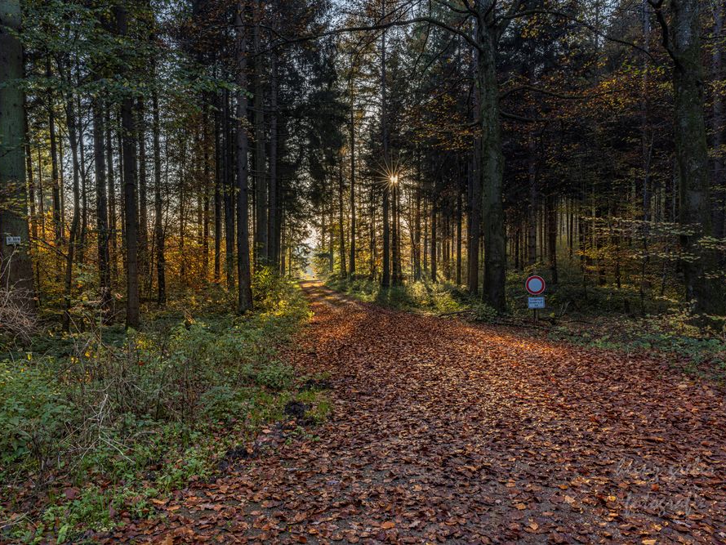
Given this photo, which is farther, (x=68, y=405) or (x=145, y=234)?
(x=145, y=234)

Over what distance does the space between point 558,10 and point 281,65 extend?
1397 centimetres

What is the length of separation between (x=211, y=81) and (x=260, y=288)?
27.3ft

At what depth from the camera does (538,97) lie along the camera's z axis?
1673 centimetres

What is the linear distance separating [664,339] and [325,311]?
12001 millimetres

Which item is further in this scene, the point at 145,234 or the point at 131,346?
the point at 145,234

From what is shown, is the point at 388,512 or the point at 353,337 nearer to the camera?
the point at 388,512

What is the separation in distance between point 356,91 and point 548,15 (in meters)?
12.2

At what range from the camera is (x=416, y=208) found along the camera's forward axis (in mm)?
32050

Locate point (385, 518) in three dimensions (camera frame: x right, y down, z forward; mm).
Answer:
(187, 2166, 3204)

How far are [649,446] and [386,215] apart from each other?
63.8ft

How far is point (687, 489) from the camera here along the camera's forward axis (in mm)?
3300

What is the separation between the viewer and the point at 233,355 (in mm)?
7075

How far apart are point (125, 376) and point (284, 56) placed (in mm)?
17216

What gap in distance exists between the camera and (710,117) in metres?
15.7

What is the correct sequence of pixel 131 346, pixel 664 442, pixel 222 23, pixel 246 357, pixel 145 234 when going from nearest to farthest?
pixel 664 442, pixel 131 346, pixel 246 357, pixel 222 23, pixel 145 234

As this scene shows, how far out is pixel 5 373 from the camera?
14.2 feet

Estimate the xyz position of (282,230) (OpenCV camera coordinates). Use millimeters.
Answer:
(-6920, -3569, 30802)

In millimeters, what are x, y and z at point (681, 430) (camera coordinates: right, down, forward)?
(3692, 1833, 4372)

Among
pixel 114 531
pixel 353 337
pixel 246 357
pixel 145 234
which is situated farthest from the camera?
pixel 145 234

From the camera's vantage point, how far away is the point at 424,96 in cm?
1584

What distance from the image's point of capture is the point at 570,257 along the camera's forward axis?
22.4m

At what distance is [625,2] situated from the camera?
36.0ft
